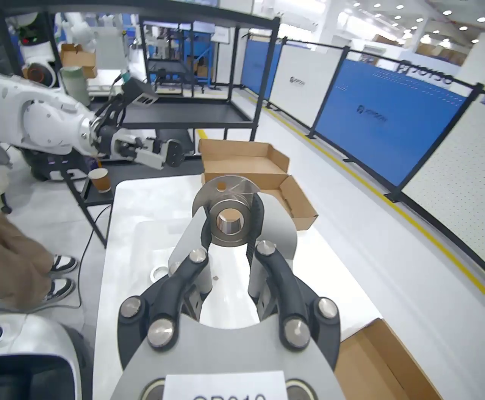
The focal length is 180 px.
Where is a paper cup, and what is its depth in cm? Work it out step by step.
Position in the image: (100, 180)
Edges: (96, 168), (103, 193)
Span in pixels = sqrt((103 - 96)^2 + (193 - 168)^2) = 26 px
Actual span: about 12.4 cm
Distance = focal length * actual span / span in pixels = 180 * 12.4 / 26 = 85.8 cm
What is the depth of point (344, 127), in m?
2.204
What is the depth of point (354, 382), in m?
0.290
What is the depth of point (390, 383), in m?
0.288
